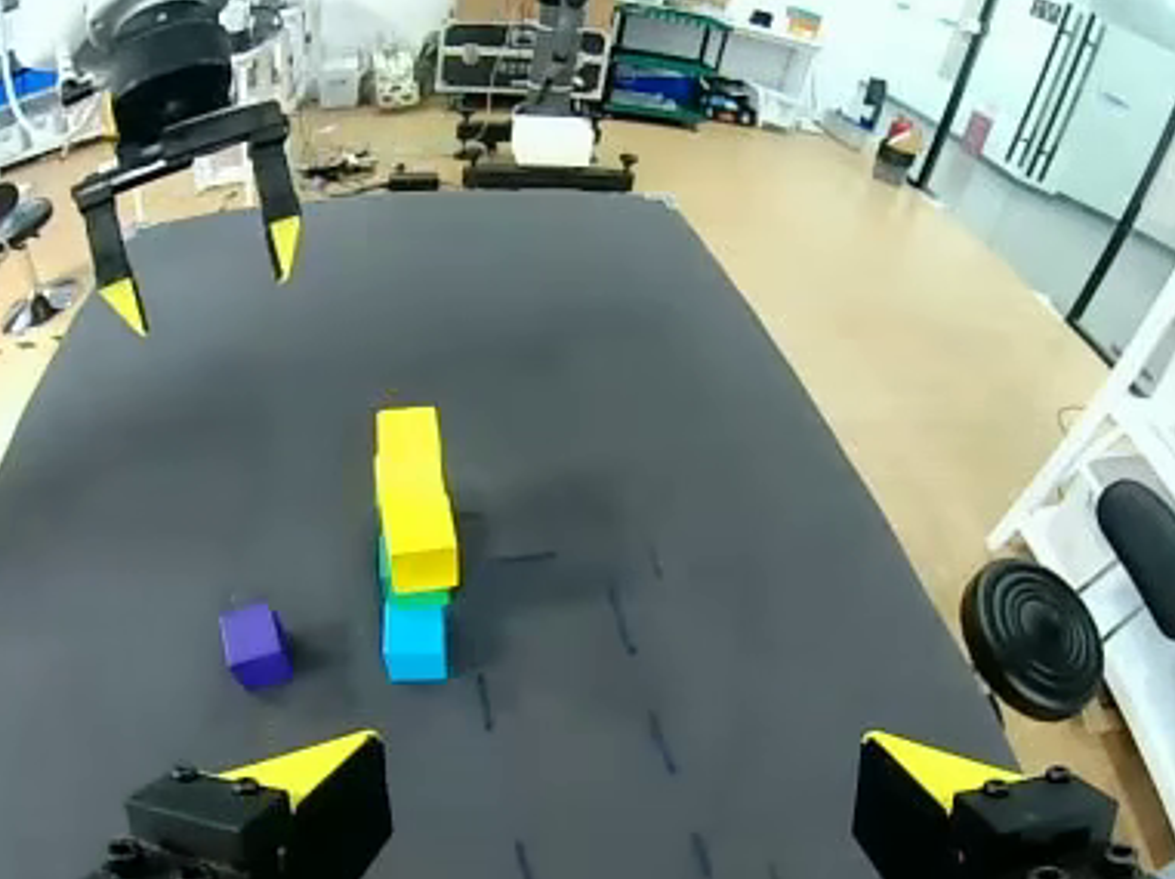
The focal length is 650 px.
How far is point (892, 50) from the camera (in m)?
3.636
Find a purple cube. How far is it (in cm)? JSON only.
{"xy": [251, 630], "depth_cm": 27.7}
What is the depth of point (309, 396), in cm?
42.7
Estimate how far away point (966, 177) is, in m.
3.478
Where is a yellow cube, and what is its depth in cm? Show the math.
Position in the image: (417, 519)
Edge pixels: (413, 487), (427, 591)
Span in pixels = sqrt((427 - 413)^2 + (591 - 487)^2) = 105 px
Physical span: about 4.6 cm
Distance = focal length * physical span / span in pixels = 650 * 4.6 / 105 = 28.5 cm
